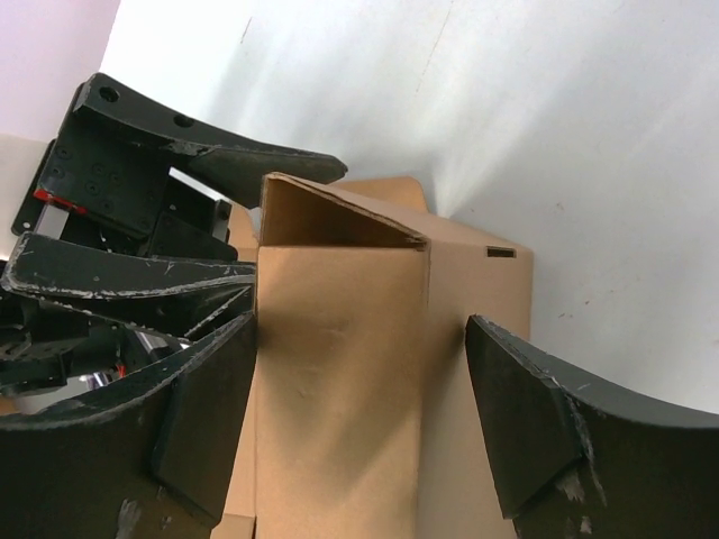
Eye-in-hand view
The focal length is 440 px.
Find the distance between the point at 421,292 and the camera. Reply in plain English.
Along the camera's viewing axis, the point at 421,292 is 122 mm out.
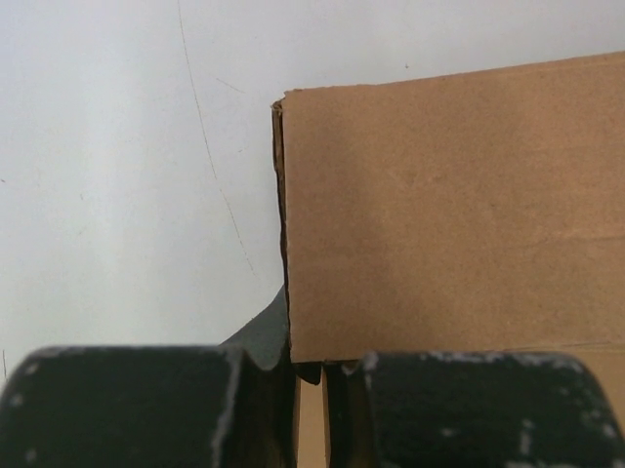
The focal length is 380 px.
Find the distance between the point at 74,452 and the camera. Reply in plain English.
Along the camera's viewing axis, the point at 74,452 is 29 mm out.
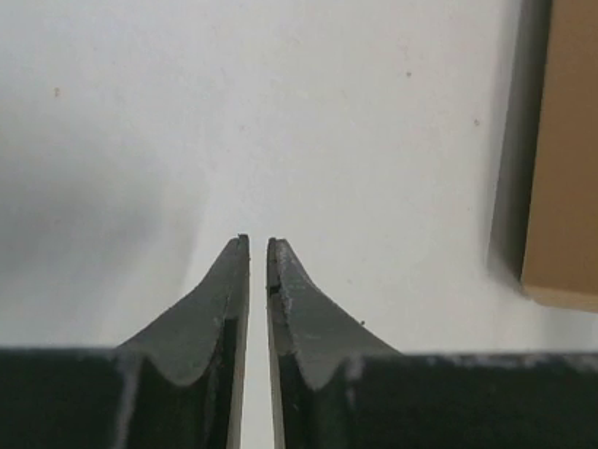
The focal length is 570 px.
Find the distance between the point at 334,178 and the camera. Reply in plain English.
Along the camera's viewing axis, the point at 334,178 is 224 mm out.
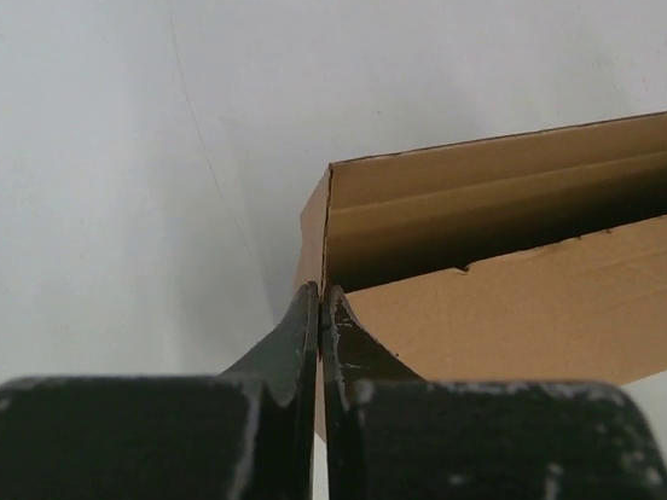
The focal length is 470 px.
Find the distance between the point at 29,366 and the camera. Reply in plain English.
Along the camera's viewing axis, the point at 29,366 is 346 mm out.
